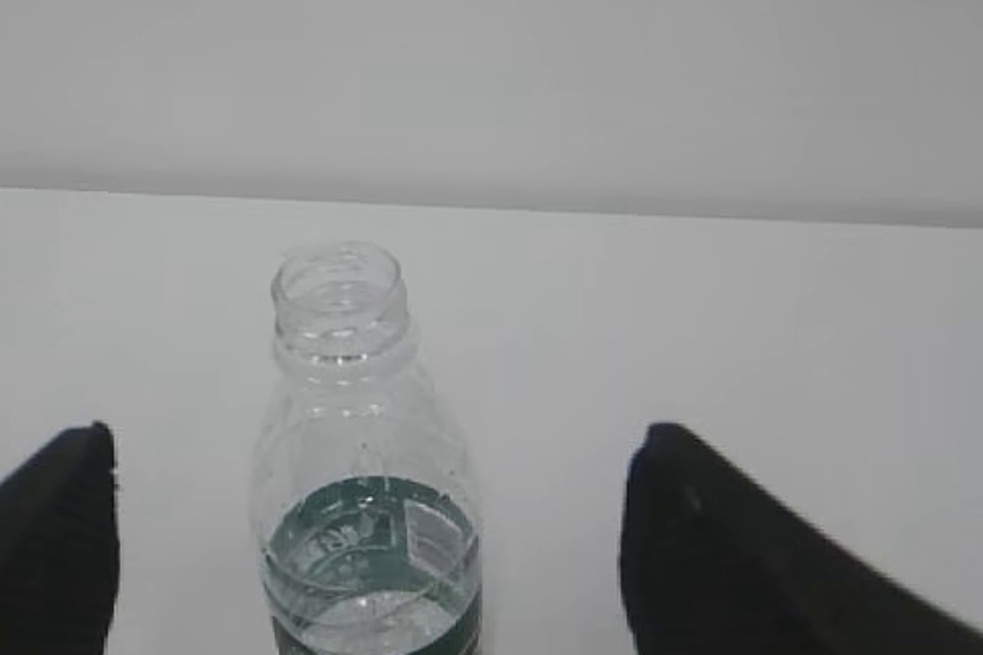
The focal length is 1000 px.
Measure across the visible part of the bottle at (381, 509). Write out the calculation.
Actual size ~ 5.8 cm
Endpoints: (255, 515), (478, 506)
Apparent size = sqrt((478 - 255)**2 + (515 - 506)**2) = 223 px
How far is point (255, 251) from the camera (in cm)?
52.4
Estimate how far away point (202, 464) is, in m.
0.407
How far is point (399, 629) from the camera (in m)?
0.244
